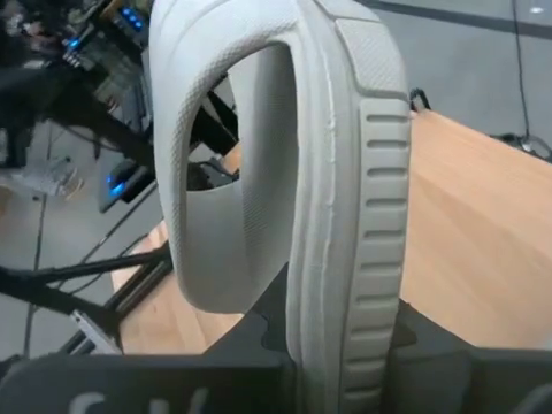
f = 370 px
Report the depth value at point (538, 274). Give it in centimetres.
about 29.6 centimetres
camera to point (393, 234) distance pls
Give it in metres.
about 0.063 metres
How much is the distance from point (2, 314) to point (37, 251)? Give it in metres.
about 0.643 metres
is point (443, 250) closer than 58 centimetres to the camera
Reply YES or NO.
YES
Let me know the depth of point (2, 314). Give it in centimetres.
about 348.3 centimetres
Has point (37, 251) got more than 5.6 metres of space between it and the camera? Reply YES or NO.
NO
